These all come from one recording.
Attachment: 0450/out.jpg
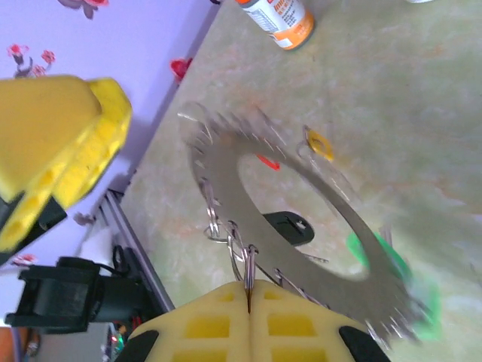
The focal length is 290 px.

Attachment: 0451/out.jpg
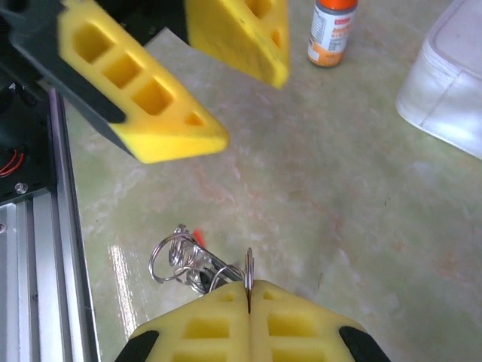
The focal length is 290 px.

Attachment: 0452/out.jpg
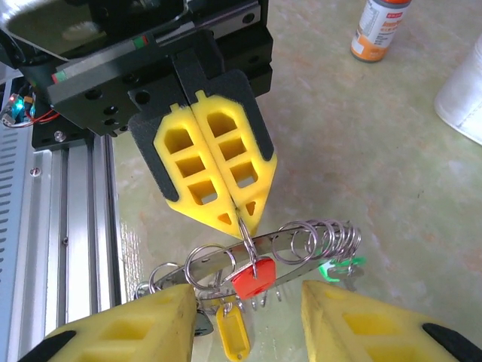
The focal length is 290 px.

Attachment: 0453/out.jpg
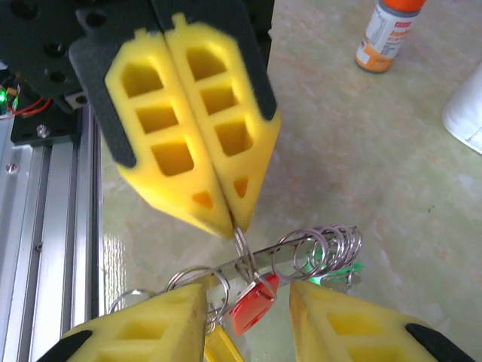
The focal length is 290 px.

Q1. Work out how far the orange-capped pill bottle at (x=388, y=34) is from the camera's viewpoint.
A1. About 37.4 centimetres.

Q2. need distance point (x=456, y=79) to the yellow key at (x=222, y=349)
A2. About 48.1 centimetres.

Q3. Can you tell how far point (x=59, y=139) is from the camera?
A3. About 32.5 centimetres.

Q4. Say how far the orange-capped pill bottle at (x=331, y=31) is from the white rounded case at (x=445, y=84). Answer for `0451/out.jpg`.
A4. About 15.3 centimetres.

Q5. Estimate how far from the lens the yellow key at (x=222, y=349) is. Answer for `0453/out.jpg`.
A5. About 23.0 centimetres.

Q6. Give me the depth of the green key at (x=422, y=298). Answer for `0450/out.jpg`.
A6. About 20.1 centimetres.

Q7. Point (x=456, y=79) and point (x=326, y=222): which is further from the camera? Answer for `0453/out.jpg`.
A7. Point (x=456, y=79).

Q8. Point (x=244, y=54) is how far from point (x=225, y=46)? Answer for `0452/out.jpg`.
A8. About 1.0 centimetres.

